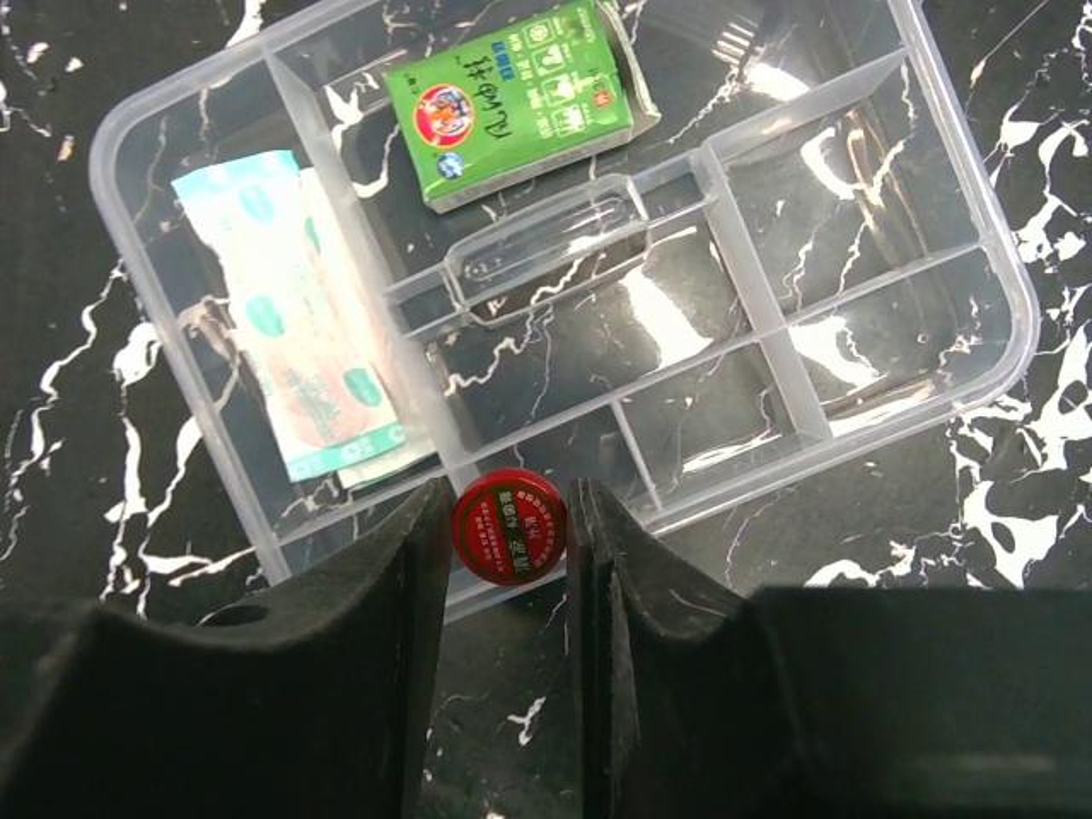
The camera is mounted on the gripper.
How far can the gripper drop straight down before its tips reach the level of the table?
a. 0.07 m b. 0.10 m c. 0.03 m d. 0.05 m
d
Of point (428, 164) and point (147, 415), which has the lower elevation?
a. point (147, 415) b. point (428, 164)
a
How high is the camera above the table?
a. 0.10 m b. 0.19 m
b
